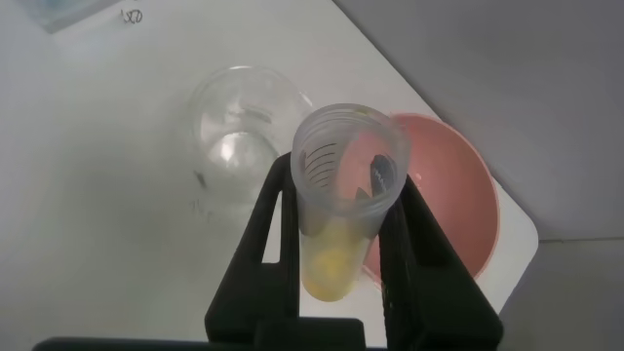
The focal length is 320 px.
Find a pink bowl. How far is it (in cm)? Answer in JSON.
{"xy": [449, 174], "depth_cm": 30.5}
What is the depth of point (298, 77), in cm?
33.6
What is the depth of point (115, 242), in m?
0.253
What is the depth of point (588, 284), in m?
0.370
